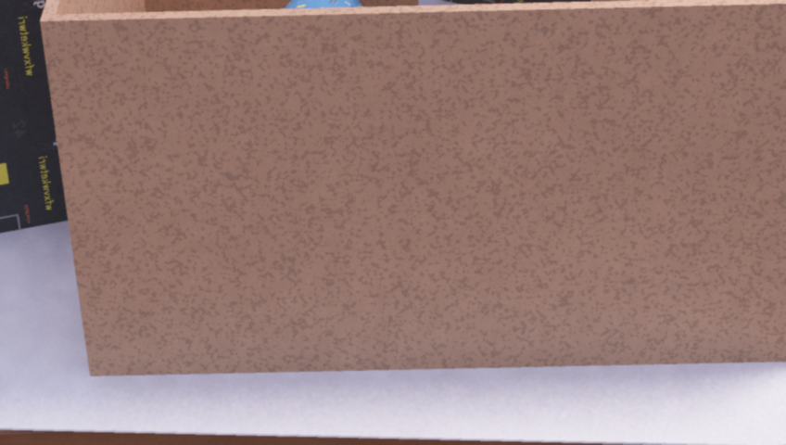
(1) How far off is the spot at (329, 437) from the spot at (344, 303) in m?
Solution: 0.072 m.
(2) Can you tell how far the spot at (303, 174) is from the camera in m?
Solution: 1.033 m.
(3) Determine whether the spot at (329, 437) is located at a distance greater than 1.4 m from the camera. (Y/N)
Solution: N.
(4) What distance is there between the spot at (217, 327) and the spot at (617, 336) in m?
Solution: 0.217 m.
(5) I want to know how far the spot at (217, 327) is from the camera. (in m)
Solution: 1.088 m.
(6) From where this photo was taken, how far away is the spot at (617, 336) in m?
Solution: 1.091 m.
